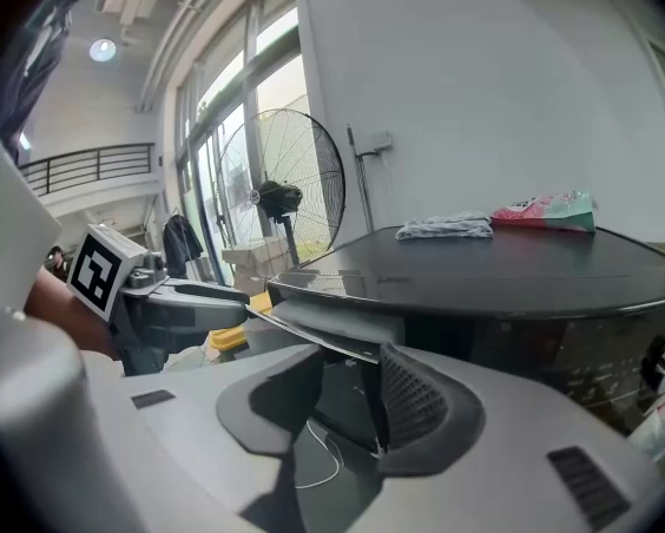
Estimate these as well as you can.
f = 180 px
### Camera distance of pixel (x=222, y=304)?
16.4 cm.

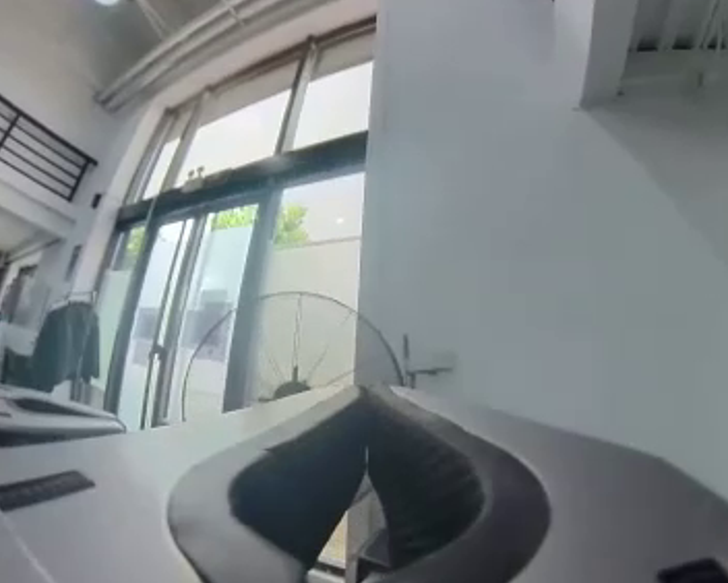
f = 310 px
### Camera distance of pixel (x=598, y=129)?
124.1 cm.

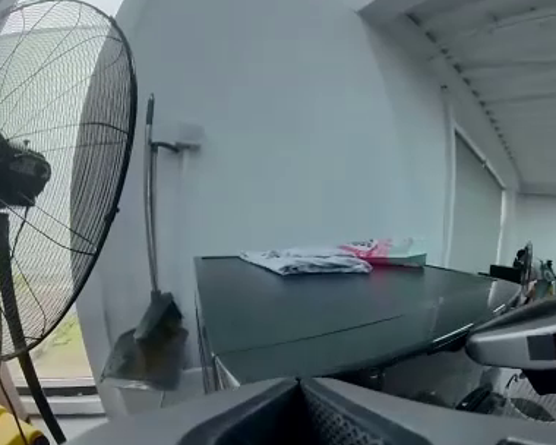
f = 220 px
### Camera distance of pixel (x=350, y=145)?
114.7 cm.

